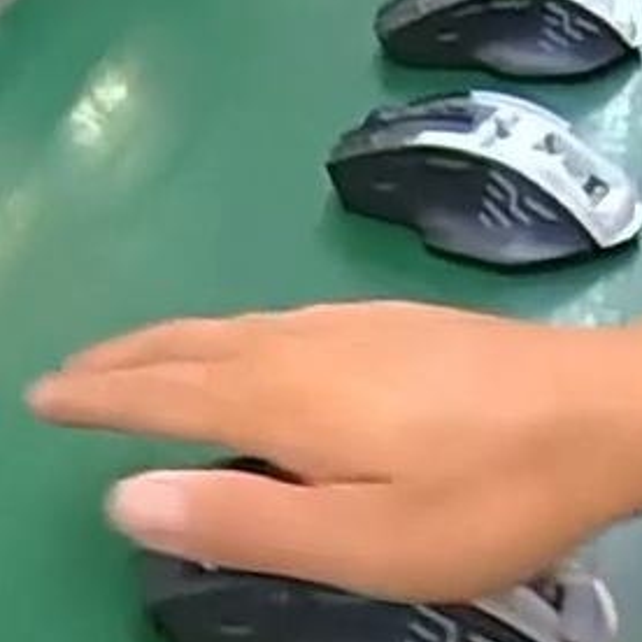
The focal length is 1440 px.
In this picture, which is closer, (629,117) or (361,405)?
(361,405)

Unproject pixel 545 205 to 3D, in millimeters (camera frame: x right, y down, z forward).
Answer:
(78, -40, 502)

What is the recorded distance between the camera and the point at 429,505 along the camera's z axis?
30.2cm

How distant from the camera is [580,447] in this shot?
0.997 feet

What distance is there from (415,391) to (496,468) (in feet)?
0.078

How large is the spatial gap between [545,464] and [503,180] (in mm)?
214

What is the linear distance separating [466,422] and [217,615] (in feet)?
0.271

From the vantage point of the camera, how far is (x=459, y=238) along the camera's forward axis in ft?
1.675

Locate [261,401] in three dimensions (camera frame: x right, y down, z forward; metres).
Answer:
(-0.014, 0.019, 0.330)

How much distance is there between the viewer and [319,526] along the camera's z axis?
31.0 cm

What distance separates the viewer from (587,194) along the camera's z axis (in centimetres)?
52.1

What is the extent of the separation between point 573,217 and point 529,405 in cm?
20.7

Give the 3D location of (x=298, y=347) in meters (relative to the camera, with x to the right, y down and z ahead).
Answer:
(-0.005, 0.006, 0.333)

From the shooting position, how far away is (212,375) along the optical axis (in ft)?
1.127

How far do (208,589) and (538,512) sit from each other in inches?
3.26

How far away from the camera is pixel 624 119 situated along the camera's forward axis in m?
0.661

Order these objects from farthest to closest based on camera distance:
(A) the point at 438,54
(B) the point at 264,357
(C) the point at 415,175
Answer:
(A) the point at 438,54, (C) the point at 415,175, (B) the point at 264,357

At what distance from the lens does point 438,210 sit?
1.684 ft

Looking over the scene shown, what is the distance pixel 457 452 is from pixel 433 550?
2.1cm

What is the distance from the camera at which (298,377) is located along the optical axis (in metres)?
0.326

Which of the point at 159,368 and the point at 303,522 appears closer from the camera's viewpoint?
the point at 303,522

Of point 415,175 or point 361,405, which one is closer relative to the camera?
point 361,405

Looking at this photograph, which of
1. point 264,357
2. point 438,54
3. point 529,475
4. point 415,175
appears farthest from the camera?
point 438,54
